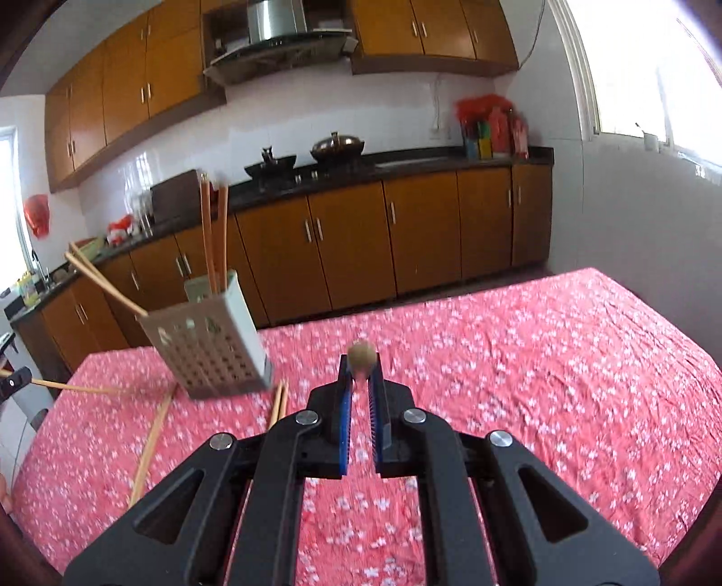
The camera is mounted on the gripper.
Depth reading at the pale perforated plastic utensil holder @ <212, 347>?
Roughly 11 inches.
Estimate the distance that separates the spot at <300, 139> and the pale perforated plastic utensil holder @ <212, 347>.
Roughly 69 inches.
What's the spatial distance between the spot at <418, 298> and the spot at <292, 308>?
Roughly 29 inches.
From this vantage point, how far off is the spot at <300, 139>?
Roughly 65 inches.
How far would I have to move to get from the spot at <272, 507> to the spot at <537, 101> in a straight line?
Roughly 85 inches.
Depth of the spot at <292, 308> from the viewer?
Roughly 62 inches.
